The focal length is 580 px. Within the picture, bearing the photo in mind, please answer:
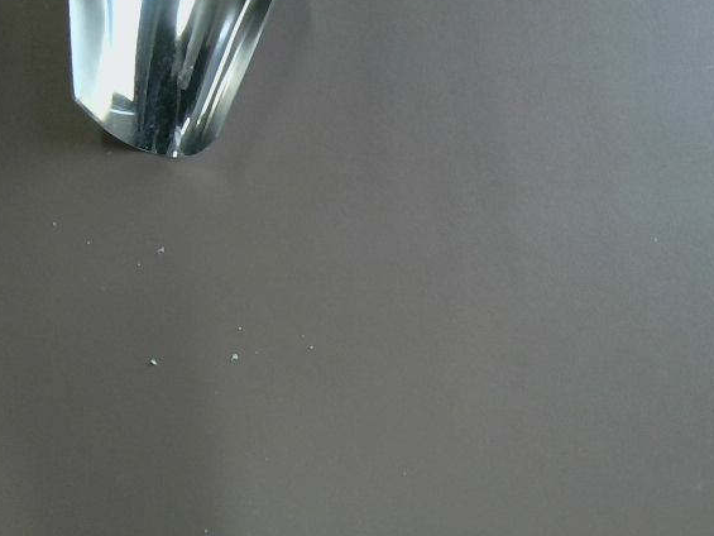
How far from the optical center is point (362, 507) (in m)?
0.296

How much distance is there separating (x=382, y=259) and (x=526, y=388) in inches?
3.89

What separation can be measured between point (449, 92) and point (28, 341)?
243 millimetres

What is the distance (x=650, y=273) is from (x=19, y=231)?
318 millimetres

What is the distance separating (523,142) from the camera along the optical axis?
0.980ft

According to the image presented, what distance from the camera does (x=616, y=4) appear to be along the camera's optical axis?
300mm

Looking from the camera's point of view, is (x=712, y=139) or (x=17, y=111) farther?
(x=712, y=139)

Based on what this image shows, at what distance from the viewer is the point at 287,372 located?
29.3 cm

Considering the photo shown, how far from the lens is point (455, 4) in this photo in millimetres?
295

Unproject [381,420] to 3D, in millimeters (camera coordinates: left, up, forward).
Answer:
(-12, -77, 296)

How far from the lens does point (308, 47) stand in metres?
0.291

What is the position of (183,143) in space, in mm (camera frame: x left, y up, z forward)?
(83, 60, 279)

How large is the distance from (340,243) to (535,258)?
100 millimetres

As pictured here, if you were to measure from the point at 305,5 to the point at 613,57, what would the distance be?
16.0 cm

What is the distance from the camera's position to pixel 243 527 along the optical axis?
29.3cm

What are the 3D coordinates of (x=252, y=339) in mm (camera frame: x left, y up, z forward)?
(53, -36, 292)

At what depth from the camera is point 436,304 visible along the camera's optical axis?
297 mm

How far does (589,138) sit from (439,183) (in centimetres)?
8.1

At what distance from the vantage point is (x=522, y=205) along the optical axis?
0.299 metres
